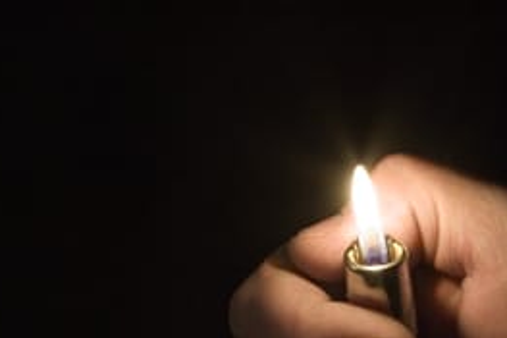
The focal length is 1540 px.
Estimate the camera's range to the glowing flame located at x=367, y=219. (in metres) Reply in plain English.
The glowing flame located at x=367, y=219 lies at roughly 0.323 m from the camera.

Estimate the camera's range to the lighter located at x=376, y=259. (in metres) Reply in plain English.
The lighter located at x=376, y=259 lies at roughly 0.324 m from the camera.

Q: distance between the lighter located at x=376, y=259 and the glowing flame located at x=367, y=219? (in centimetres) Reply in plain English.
In the real scene, the lighter located at x=376, y=259 and the glowing flame located at x=367, y=219 are separated by 0.9 cm, point to point.

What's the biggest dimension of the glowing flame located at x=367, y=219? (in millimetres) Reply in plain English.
The longest visible dimension of the glowing flame located at x=367, y=219 is 21 mm.

